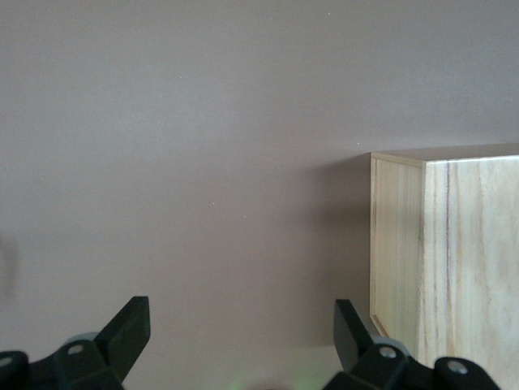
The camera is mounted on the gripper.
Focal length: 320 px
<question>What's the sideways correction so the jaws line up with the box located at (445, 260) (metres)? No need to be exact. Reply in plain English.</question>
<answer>Probably 0.25 meters to the right.</answer>
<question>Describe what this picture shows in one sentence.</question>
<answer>Two black gripper fingers reach in from the bottom of the view over a plain greyish surface, with a pale wooden box on the right.</answer>
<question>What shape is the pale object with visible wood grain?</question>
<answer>It is a rectangular block shape with flat sides and straight edges.</answer>
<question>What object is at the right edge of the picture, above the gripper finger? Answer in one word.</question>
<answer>Box</answer>
